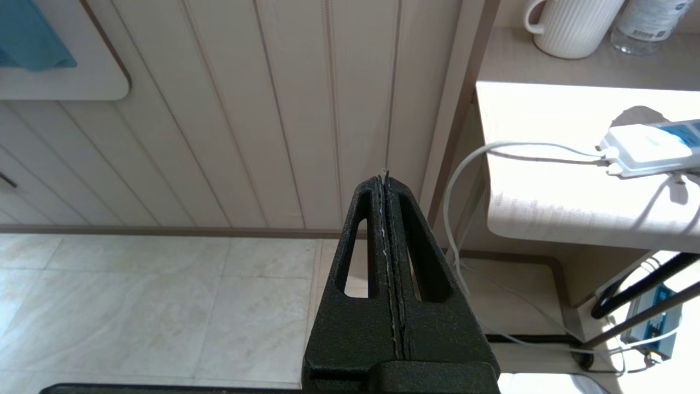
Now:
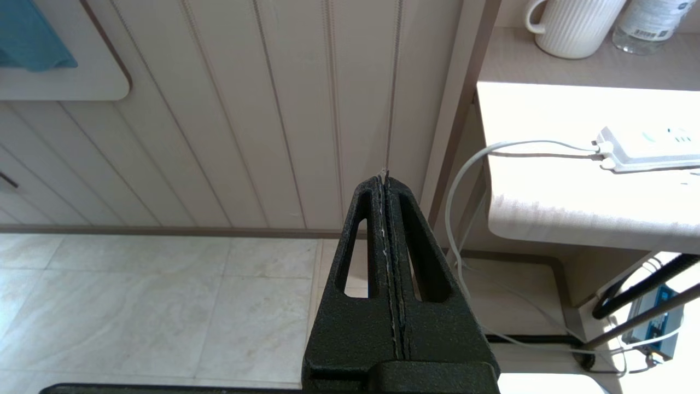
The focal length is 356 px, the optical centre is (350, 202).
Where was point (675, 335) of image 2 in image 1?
[673, 334]
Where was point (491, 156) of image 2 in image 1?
[490, 155]
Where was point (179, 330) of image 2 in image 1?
[178, 330]
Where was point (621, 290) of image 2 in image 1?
[620, 289]
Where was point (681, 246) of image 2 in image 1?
[679, 245]
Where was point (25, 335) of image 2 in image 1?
[24, 335]
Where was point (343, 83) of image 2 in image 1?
[343, 83]
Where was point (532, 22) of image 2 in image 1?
[531, 22]
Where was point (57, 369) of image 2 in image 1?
[56, 369]
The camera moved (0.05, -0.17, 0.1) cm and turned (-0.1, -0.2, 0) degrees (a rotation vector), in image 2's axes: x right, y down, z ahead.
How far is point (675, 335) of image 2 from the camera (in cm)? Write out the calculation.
Same point in image 1: (673, 334)
Lens distortion: small
With the camera's turn undone = (673, 334) rotated by (0.1, 0.2, 0) degrees = (675, 334)
Shift in y = 334 - 335 = -1 px, too small to triangulate
Estimated depth ≈ 90.1 cm
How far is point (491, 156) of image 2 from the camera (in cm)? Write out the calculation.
Same point in image 1: (490, 155)
Lens distortion: small
With the camera's turn undone = (490, 155) rotated by (0.1, 0.2, 0) degrees = (491, 154)
Shift in y = 154 - 156 = -2 px, too small to triangulate
Estimated depth ≈ 39.8 cm
